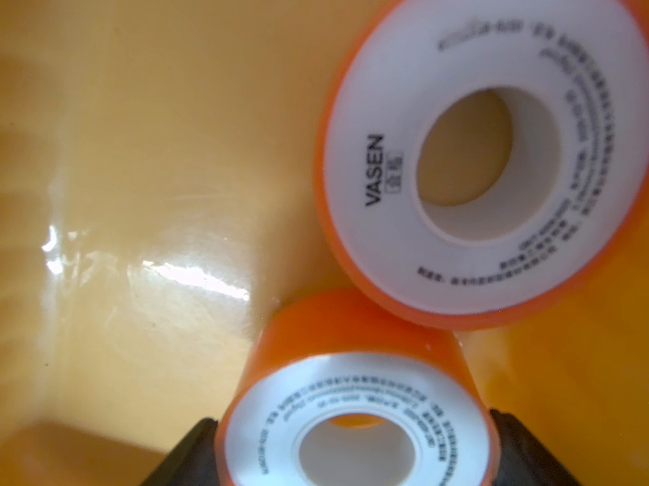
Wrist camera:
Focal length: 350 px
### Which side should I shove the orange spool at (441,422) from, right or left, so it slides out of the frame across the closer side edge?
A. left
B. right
A

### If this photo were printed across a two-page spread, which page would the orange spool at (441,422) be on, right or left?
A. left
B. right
B

